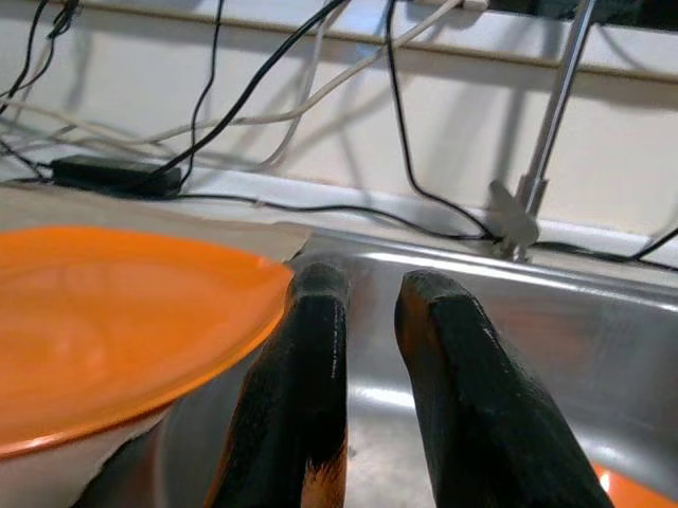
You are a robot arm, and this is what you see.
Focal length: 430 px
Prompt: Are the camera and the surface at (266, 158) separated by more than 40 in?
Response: No.

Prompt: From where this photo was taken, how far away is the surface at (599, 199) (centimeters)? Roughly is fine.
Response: 49 cm.

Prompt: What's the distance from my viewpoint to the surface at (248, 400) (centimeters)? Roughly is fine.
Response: 6 cm.

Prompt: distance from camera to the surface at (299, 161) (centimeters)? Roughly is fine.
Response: 53 cm.

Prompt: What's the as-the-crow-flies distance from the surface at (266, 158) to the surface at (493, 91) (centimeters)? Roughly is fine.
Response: 28 cm.

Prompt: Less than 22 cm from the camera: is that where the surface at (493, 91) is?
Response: No.

